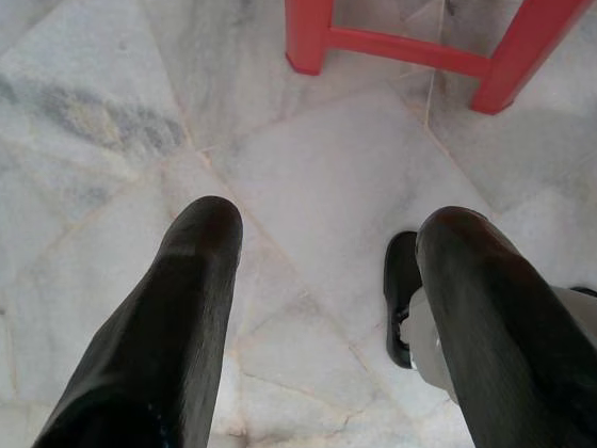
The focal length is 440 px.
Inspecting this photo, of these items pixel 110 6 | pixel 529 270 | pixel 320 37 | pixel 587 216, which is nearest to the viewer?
pixel 529 270

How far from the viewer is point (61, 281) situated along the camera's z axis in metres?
0.70

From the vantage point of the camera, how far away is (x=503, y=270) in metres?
0.07

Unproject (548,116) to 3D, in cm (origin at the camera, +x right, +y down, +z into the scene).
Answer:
(37.1, -15.9, 63.2)

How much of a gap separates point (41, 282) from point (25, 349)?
0.11m

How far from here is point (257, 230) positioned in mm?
669

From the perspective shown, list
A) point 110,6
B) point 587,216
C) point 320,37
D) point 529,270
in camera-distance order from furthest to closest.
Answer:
point 110,6 > point 587,216 > point 320,37 > point 529,270

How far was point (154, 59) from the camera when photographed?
690 mm

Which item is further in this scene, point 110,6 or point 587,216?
point 110,6

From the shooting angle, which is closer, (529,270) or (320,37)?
(529,270)

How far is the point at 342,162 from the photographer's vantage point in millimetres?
656

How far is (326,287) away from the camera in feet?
2.16

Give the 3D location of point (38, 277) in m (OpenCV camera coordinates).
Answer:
(-0.429, 0.089, 0.710)

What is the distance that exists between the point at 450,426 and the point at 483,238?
65.8 centimetres

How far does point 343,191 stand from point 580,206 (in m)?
0.35

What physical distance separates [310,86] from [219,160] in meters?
0.18

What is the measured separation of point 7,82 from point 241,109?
0.41m

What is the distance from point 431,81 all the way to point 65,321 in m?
0.69

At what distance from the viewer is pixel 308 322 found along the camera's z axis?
0.66 metres

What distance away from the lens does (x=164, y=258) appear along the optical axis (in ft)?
0.25

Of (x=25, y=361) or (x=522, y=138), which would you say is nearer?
(x=522, y=138)

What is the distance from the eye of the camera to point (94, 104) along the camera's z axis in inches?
27.60

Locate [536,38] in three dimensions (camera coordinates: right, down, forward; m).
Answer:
(0.243, -0.189, 0.432)
